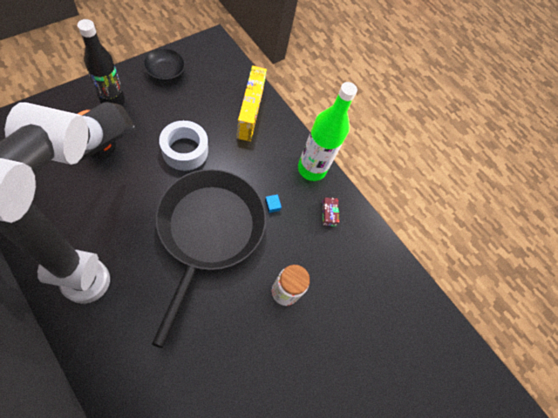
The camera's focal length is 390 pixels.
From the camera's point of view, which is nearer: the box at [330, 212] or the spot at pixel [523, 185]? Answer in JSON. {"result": "box at [330, 212]"}
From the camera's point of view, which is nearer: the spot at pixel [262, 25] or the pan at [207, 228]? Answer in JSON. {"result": "pan at [207, 228]"}
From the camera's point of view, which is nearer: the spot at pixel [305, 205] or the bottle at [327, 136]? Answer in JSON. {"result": "bottle at [327, 136]"}
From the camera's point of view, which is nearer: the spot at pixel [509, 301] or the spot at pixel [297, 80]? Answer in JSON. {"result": "spot at pixel [509, 301]"}
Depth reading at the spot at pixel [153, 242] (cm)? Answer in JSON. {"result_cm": 86.2}
